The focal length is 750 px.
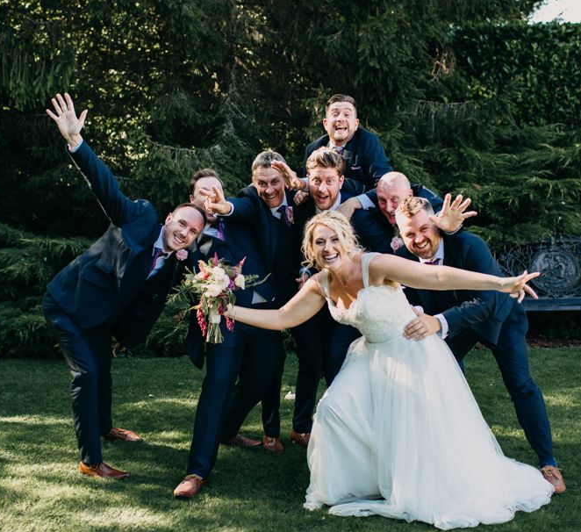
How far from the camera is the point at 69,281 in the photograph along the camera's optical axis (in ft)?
15.5

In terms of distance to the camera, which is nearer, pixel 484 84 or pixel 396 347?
pixel 396 347

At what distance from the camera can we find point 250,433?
5588mm

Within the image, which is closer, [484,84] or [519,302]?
[519,302]

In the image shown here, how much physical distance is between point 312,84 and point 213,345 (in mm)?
6060

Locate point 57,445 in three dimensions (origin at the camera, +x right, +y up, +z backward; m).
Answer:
(-1.62, -1.25, -5.20)

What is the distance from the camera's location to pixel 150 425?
5.79 m

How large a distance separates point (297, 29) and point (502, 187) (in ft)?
10.8

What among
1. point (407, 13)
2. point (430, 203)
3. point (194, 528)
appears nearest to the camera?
point (194, 528)

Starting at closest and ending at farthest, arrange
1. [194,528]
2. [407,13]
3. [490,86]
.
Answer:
1. [194,528]
2. [407,13]
3. [490,86]

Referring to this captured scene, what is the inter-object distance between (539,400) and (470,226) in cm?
468

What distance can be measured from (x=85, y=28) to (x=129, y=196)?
2351 mm

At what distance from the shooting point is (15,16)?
358 inches

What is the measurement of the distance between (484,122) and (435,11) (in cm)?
168

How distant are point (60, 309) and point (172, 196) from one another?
399cm

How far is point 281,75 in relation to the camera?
10.2m

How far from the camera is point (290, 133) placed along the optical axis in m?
10.1

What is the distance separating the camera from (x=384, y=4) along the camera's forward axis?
8.89m

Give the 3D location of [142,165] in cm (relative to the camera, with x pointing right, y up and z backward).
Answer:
(-168, 114, -853)

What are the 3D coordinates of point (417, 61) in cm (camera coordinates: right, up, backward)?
(178, 288, -1051)

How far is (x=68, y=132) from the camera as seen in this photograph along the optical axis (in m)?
4.37

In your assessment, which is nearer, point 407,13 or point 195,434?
point 195,434

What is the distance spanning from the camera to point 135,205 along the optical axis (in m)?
4.62
